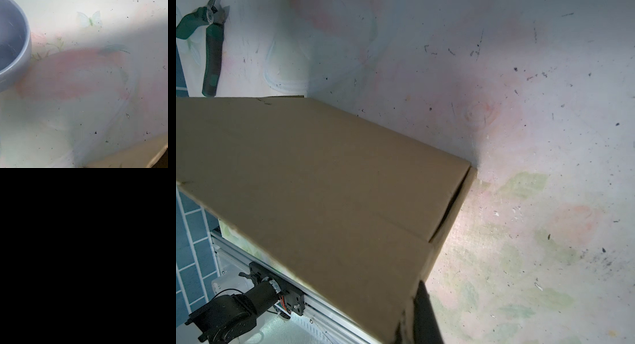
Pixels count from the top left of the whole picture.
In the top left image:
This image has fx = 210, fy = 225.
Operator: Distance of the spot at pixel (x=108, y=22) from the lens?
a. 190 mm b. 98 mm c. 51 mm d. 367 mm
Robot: d
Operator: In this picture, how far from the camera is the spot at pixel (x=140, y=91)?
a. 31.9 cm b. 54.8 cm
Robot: a
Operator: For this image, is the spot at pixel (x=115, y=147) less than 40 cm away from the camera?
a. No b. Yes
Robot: b
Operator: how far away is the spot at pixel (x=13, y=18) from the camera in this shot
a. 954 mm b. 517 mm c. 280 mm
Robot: c
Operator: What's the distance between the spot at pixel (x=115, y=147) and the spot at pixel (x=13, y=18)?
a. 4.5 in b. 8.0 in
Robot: b
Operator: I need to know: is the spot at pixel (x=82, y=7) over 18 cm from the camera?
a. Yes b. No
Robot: a
